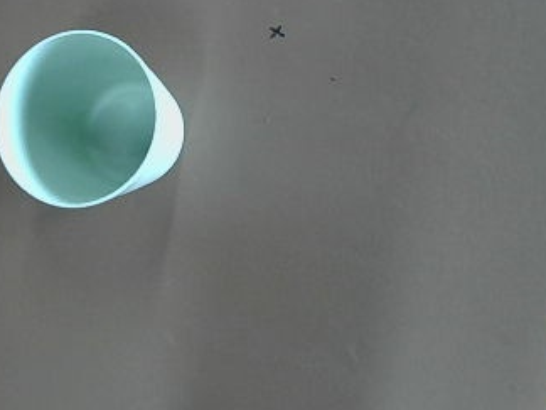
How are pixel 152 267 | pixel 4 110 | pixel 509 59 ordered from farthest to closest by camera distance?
1. pixel 152 267
2. pixel 509 59
3. pixel 4 110

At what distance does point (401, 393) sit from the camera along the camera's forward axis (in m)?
0.39

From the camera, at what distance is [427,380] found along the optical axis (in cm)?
38.7

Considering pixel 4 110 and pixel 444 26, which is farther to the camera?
pixel 444 26

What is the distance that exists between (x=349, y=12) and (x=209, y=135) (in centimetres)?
9.3

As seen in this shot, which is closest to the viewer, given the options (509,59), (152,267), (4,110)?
(4,110)

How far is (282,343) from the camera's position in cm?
39.6

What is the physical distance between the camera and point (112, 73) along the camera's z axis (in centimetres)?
38.0

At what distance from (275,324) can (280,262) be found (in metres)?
0.03

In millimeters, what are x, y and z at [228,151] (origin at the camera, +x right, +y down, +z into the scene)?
(-23, -27, 398)

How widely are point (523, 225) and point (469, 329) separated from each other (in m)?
0.05

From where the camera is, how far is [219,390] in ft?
1.31

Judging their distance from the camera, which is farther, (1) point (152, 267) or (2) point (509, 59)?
(1) point (152, 267)

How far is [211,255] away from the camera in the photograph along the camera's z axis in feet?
1.31

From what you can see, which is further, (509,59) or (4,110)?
(509,59)

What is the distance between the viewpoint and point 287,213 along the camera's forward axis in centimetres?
39.5

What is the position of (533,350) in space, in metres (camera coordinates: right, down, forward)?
(0.116, 0.064, 0.380)

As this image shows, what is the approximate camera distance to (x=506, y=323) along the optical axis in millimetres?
382

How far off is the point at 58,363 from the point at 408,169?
20.7cm

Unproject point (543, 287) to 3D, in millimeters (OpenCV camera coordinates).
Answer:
(121, 36, 379)

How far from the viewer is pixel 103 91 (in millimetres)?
399

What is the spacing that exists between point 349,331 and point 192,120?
0.13 metres

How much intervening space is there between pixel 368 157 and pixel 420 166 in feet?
0.08
